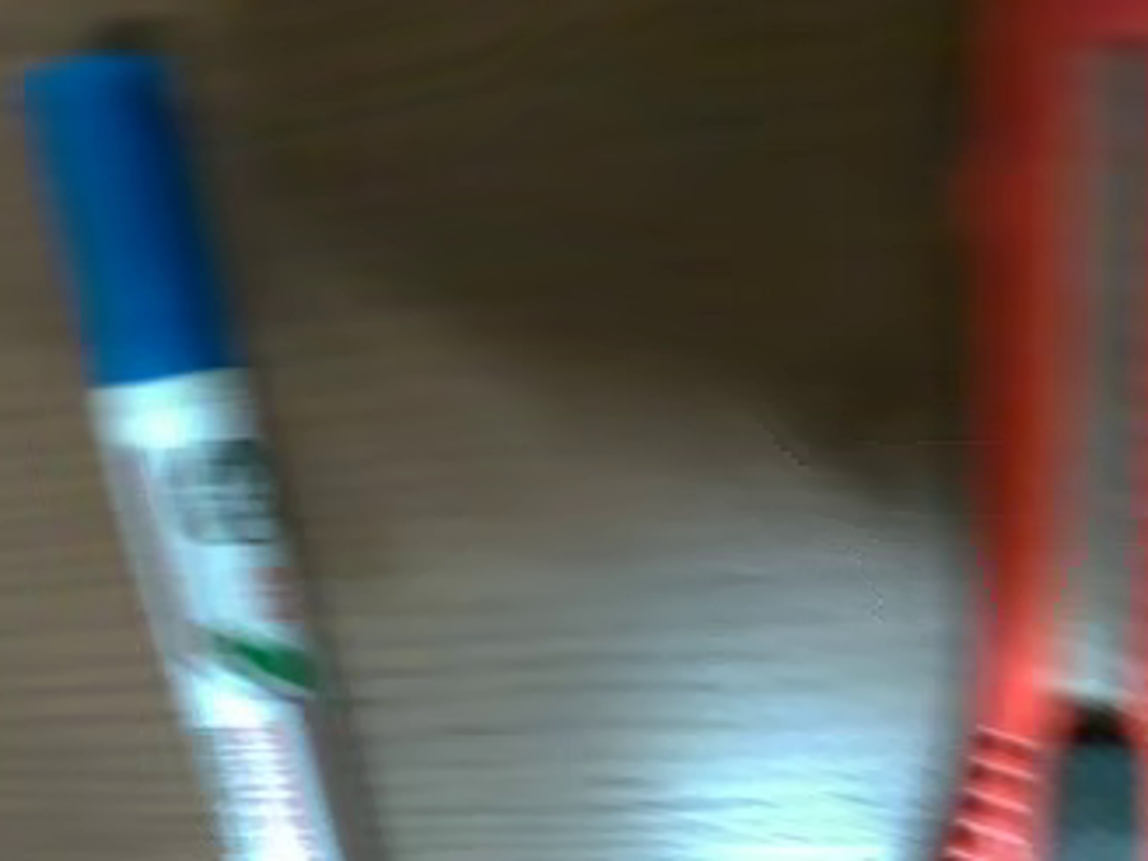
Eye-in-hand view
[request] How wide is the blue cap at pixel <103, 120>, so I know how far to open the claw?
[reply] 1.7 cm
[request] So how far is the blue cap at pixel <103, 120> from the blue marker at pixel <173, 404>?
[reply] 3.4 cm
[request] Actual length of the blue cap at pixel <103, 120>, please.
[reply] 3.8 cm
